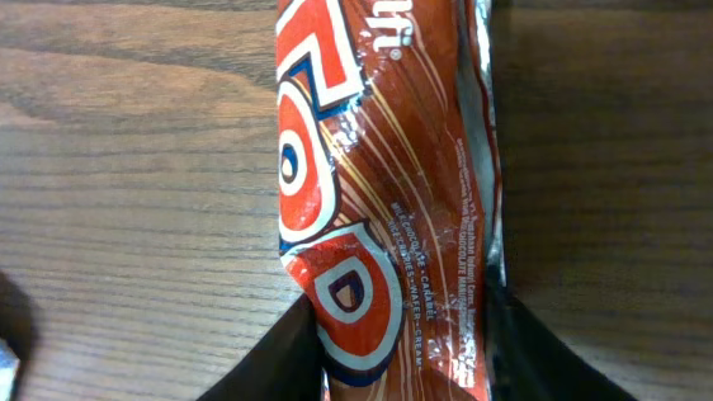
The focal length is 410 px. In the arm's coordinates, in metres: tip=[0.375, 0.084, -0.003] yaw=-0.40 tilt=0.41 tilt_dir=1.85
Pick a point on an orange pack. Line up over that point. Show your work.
Orange pack: at (391, 171)
Going straight down, the gripper lands at: (391, 322)
Gap right in the image ≈ 0.003 m
Gap up in the image ≈ 0.036 m
Image right, in the arm's axes = (cos(yaw), sin(yaw)) = (cos(-0.40), sin(-0.40)) = (0.921, -0.389)
Image up, in the arm's axes = (-sin(yaw), cos(yaw)) = (0.389, 0.921)
Move = gap right × image right + gap up × image up = 0.003 × (0.921, -0.389) + 0.036 × (0.389, 0.921) = (0.017, 0.032) m
Target = tip + move = (0.375, 0.084) + (0.017, 0.032) = (0.392, 0.116) m
Length of the move = √(0.017² + 0.032²) = 0.036 m
Already lined up (within 0.02 m)? 0.036 ≥ 0.02, so no
